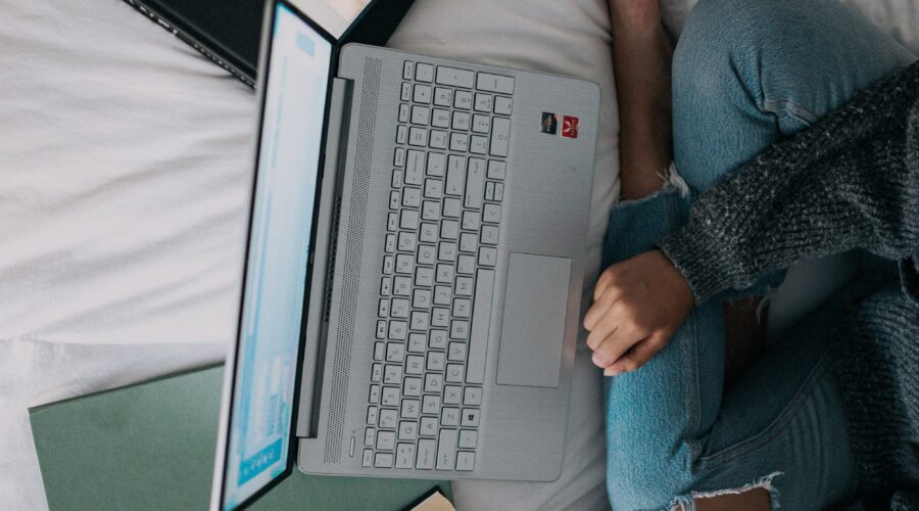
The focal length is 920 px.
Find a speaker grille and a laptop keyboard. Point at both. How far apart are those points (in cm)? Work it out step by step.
Speaker grille: at (352, 258), depth ≈ 76.9 cm
Laptop keyboard: at (439, 267), depth ≈ 78.3 cm
Difference across the image ≈ 7.3 cm
Depth difference = 78.3 − 76.9 = 1.4 cm
Total distance = √(difference across the image² + depth difference²) = √(7.3² + 1.4²) = 7.4 cm
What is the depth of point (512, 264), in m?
0.79
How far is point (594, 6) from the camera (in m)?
0.88
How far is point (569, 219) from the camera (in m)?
0.81
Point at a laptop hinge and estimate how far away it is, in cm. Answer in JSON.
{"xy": [324, 259], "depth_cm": 75.2}
